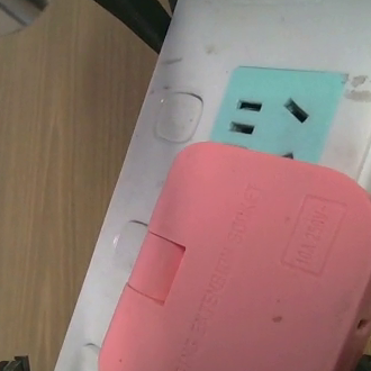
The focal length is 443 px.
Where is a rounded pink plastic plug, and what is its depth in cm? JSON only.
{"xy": [247, 314], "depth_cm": 8.9}
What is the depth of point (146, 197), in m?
0.14
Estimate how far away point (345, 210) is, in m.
0.08
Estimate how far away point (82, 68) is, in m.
0.22
